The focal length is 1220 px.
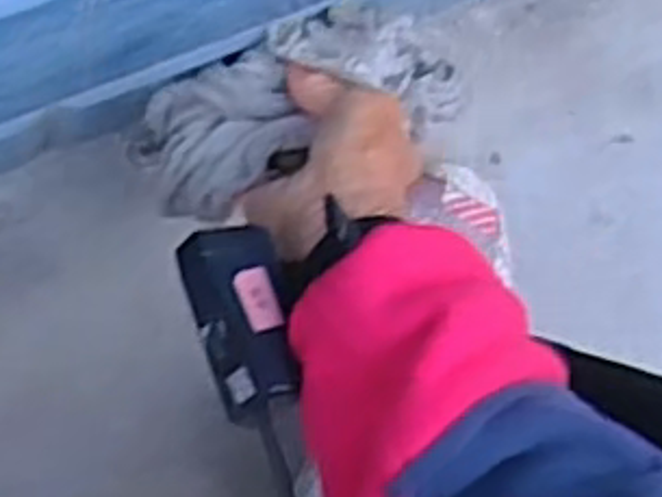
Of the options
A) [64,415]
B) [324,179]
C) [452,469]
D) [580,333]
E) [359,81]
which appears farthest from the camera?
[580,333]

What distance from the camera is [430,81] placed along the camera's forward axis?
0.536 metres

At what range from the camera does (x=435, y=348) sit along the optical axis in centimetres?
38.1

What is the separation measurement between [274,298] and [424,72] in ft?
0.518

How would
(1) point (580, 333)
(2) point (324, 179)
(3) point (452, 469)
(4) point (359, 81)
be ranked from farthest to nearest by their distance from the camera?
(1) point (580, 333), (4) point (359, 81), (2) point (324, 179), (3) point (452, 469)

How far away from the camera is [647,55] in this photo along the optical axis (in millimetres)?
731

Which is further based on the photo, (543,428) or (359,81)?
(359,81)

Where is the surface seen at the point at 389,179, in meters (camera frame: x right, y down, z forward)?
(0.022, -0.027, 0.488)

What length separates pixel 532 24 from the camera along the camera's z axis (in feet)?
2.336

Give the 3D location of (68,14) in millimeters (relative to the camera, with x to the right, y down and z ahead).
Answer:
(-77, -69, 354)

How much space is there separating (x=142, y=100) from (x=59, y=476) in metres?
0.216

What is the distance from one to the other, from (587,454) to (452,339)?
5.1 centimetres

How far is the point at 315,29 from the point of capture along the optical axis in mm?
534

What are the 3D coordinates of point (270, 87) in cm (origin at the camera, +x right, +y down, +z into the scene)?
(-2.7, -7.1, 54.1)

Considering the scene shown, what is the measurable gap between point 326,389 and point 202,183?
0.183 metres

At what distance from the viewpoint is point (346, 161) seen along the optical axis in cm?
47.6

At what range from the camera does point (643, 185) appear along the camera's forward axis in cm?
72.9

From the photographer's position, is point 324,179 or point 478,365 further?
point 324,179

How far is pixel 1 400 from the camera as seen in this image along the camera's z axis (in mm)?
641

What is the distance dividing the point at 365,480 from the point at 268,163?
20.2 centimetres

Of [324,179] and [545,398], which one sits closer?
[545,398]

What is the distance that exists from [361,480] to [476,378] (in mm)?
47

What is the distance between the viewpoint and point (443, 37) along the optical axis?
699 mm
